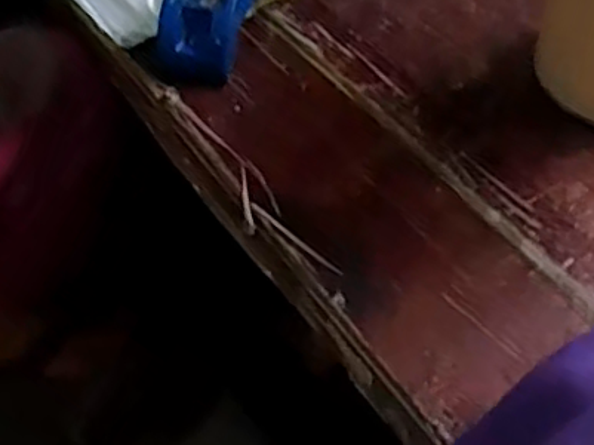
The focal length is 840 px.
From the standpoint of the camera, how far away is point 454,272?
529mm

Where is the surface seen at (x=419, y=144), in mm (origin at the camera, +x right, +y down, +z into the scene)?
(87, -55, 596)

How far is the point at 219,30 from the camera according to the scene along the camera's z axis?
63.1cm

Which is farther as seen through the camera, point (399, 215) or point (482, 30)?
point (482, 30)

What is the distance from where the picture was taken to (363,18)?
692 millimetres

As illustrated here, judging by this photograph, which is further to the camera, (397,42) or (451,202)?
(397,42)

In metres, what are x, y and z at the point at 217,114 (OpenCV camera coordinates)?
(-0.059, -0.079, 0.625)

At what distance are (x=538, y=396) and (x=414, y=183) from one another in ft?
1.11

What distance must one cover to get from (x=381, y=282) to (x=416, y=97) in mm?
172

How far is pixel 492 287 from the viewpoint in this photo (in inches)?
20.57

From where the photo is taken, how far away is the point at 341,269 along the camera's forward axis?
0.53m

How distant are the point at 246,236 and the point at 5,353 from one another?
574 millimetres

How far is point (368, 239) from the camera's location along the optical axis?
0.54 m

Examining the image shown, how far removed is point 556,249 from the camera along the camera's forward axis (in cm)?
53.4

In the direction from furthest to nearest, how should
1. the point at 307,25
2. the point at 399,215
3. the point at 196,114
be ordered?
the point at 307,25 > the point at 196,114 > the point at 399,215

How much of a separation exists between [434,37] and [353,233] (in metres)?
0.21

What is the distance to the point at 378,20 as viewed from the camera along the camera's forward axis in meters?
0.69

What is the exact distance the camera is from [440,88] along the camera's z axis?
2.087ft

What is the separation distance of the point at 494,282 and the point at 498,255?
0.02 metres

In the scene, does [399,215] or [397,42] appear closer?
[399,215]

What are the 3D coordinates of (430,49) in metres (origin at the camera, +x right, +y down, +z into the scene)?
(0.105, -0.135, 0.663)

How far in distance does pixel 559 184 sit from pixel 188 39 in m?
0.29

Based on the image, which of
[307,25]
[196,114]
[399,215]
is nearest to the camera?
[399,215]
